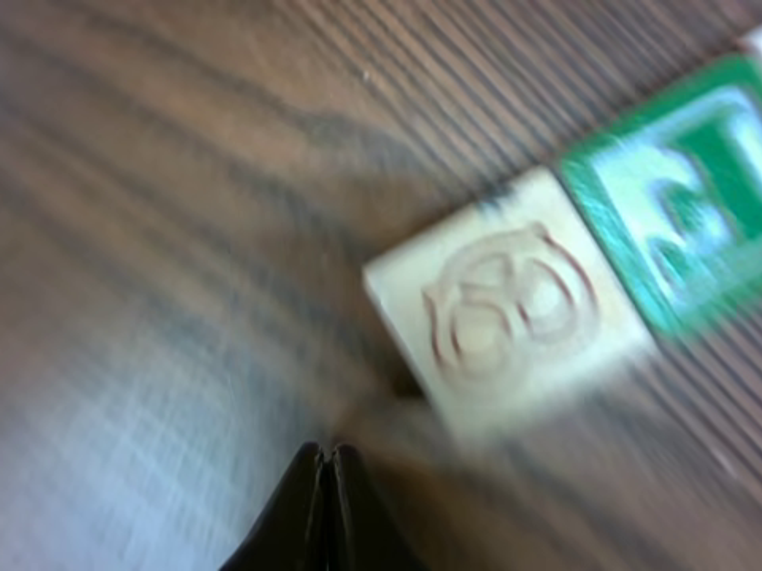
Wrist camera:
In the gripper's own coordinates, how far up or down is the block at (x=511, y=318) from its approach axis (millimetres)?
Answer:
37 mm up
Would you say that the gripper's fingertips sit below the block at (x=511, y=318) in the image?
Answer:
Yes
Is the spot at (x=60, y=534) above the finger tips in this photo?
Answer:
No
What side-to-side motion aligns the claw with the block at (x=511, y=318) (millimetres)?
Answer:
26 mm to the right
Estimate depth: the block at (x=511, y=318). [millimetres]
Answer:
About 72 mm
